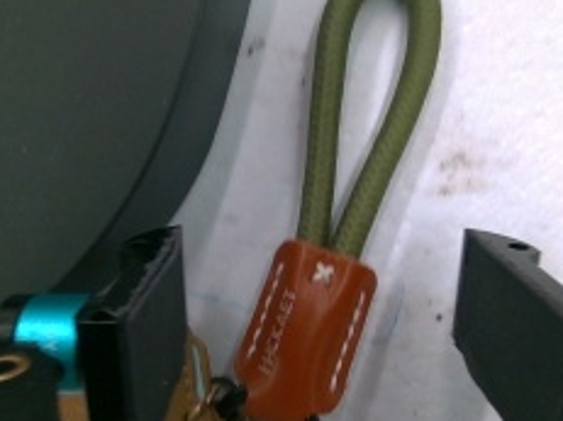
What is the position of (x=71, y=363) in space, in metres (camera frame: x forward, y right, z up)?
(0.070, -0.028, -0.021)

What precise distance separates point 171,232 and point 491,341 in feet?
0.189

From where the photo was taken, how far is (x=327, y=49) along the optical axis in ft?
0.389

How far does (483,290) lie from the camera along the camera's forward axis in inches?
3.53

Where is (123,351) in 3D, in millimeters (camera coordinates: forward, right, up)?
(67, -21, -18)

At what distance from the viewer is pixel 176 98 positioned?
3.96 inches

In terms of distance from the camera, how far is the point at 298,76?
0.418 ft

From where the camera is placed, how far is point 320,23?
121mm

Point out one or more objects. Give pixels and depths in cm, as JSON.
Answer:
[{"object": "key strap", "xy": [327, 254], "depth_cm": 11.3}]

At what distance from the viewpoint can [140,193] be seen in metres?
0.102

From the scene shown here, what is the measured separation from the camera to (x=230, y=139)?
12.9 centimetres

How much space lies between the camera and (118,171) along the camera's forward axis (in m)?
0.129

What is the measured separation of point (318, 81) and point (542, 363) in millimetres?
74

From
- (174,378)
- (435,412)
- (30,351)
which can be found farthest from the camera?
(435,412)

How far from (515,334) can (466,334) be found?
16mm

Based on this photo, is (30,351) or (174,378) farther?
(174,378)

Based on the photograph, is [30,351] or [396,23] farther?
[396,23]

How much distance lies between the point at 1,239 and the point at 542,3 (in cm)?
14.1
